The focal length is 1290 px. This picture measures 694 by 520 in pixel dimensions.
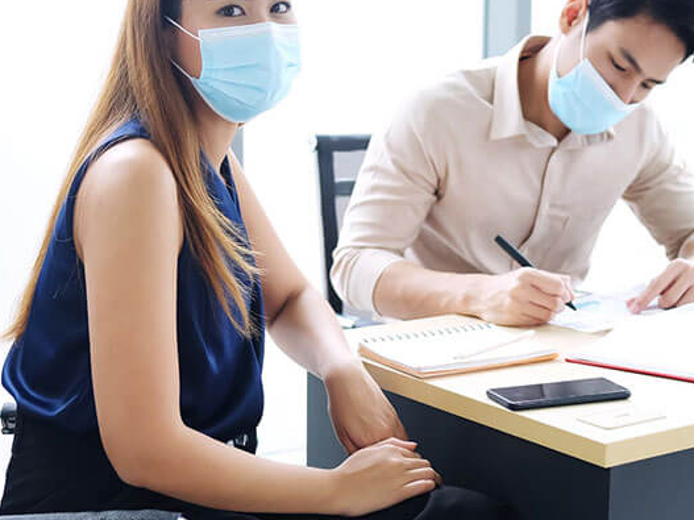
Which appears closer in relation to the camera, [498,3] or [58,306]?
[58,306]

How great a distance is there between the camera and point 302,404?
11.6ft

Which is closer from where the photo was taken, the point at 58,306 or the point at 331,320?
the point at 58,306

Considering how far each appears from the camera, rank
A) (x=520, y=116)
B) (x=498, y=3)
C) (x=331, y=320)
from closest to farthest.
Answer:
(x=331, y=320) → (x=520, y=116) → (x=498, y=3)

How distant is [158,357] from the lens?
1391 millimetres

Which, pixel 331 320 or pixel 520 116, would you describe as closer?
pixel 331 320

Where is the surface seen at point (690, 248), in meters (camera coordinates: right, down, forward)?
(0.62, -0.02, 2.30)

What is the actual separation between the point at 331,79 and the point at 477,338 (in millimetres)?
2013

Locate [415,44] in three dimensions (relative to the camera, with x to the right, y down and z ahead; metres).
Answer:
(0.20, -0.63, 3.78)

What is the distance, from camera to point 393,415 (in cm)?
161

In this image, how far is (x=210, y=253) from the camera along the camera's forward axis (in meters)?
1.51

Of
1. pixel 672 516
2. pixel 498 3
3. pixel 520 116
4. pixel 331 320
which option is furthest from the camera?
pixel 498 3

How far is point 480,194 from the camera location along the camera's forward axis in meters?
2.24

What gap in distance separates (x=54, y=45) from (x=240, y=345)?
5.44ft

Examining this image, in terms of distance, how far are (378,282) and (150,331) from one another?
2.51 ft

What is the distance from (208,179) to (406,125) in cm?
69

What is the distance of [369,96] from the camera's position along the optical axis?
3724mm

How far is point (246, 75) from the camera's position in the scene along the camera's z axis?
1638 mm

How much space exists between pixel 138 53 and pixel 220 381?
406 millimetres

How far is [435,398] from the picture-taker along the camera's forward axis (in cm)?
156

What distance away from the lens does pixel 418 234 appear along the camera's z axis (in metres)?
2.29

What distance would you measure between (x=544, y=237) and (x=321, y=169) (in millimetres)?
450

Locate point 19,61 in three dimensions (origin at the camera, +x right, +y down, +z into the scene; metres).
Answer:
(-0.75, -0.46, 3.02)
